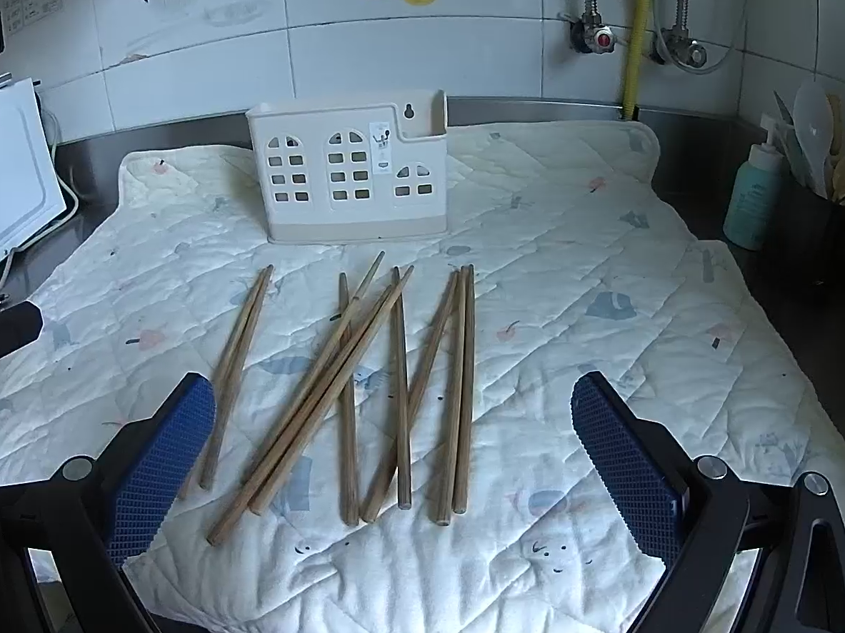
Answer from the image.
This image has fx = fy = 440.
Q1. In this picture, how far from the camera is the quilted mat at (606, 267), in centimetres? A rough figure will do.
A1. 38 centimetres

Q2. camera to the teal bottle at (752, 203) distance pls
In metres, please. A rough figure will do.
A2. 0.38 metres

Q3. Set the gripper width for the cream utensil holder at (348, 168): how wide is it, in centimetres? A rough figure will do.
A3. 19 centimetres

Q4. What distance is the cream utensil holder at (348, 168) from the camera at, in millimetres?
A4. 416 millimetres

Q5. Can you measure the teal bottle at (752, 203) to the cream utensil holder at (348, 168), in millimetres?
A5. 463 millimetres

